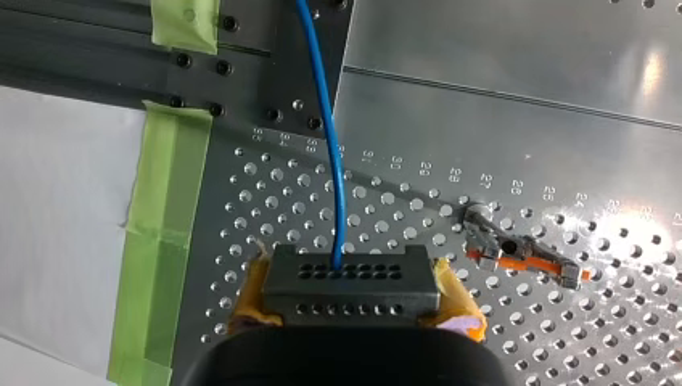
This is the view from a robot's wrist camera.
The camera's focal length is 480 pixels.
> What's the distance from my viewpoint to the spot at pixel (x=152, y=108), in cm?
roughly 35.1 cm
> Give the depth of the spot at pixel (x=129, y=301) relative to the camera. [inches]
roughly 14.5 in
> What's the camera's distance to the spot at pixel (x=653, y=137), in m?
roughly 0.302 m
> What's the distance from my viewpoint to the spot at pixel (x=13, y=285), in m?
roughly 0.386 m
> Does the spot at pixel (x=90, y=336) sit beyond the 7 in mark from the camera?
yes
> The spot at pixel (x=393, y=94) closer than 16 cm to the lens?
no
